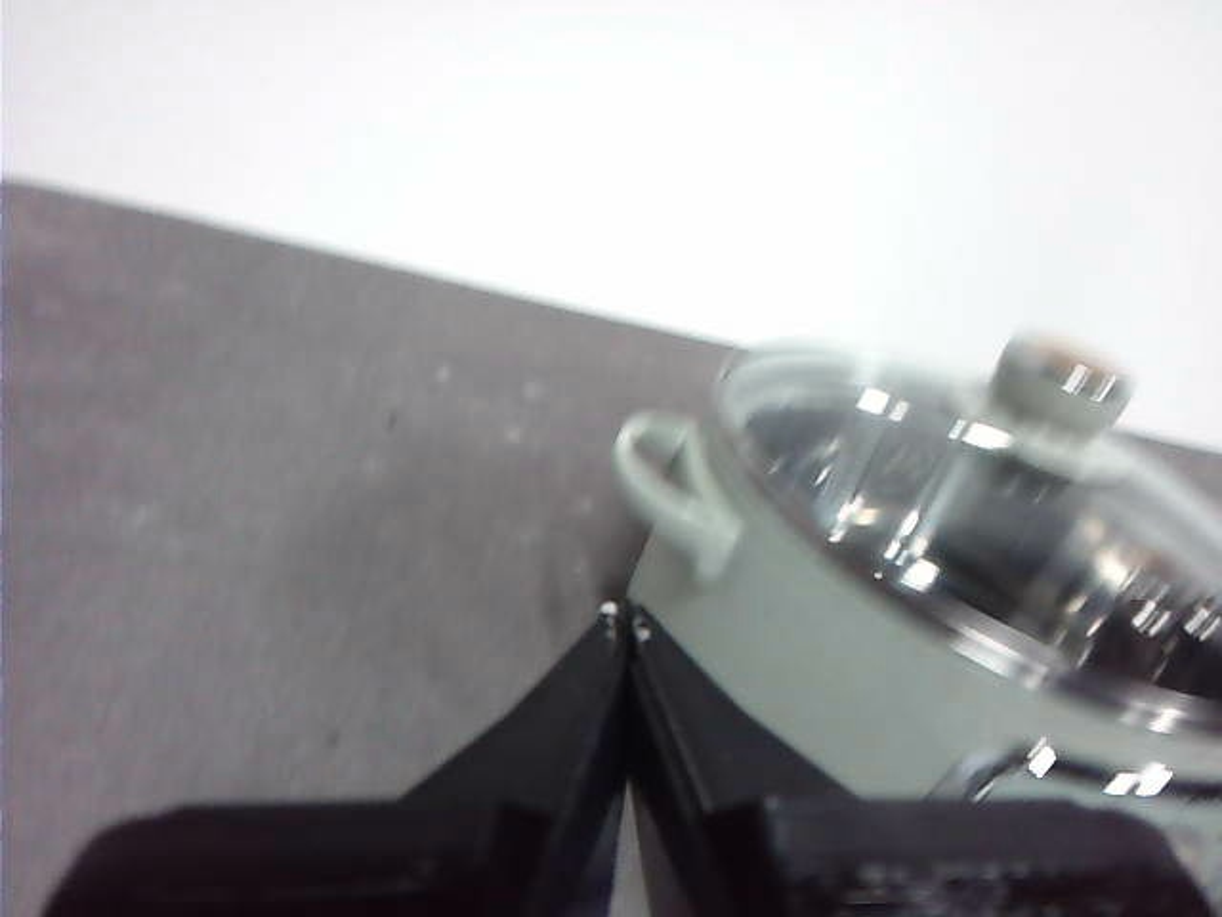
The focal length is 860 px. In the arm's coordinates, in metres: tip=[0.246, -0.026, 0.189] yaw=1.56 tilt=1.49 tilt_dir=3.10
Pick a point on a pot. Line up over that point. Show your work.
Pot: pixel (841, 650)
Spot straight below the gripper: below the image
Gap right in the image ≈ 0.087 m
Gap up in the image ≈ 0.106 m
Image right, in the arm's axes = (cos(yaw), sin(yaw)) = (cos(1.56), sin(1.56)) = (0.011, 1.000)
Image up, in the arm's axes = (-sin(yaw), cos(yaw)) = (-1.000, 0.011)
Move = gap right × image right + gap up × image up = 0.087 × (0.011, 1.000) + 0.106 × (-1.000, 0.011) = (-0.105, 0.088) m
New position = tip + move = (0.246, -0.026) + (-0.105, 0.088) = (0.141, 0.062) m
Length of the move = √((-0.105)² + 0.088²) = 0.137 m
Lined up already (within 0.02 m)? 0.137 ≥ 0.02, so no
